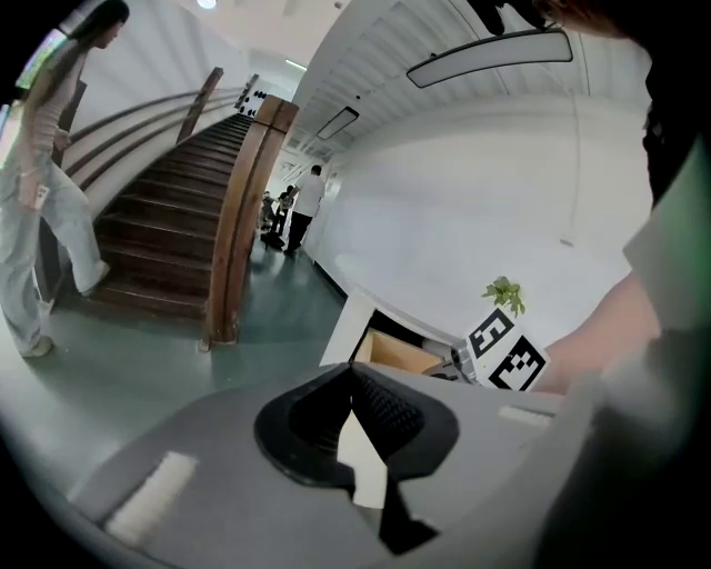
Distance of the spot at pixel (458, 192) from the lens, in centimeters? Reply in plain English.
Looking through the camera, the spot at pixel (458, 192) is about 112.7cm away.
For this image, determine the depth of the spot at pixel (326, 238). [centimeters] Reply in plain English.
The camera is separated from the spot at pixel (326, 238) by 295.0cm.
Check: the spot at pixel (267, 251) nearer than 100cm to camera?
no
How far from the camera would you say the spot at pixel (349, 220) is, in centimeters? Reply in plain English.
Along the camera's viewing axis, the spot at pixel (349, 220) is 238.6cm out.
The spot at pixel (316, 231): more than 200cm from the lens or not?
yes
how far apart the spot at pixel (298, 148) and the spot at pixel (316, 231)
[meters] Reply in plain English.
The direct distance between the spot at pixel (298, 148) and the spot at pixel (316, 231) works out to 2.346m.
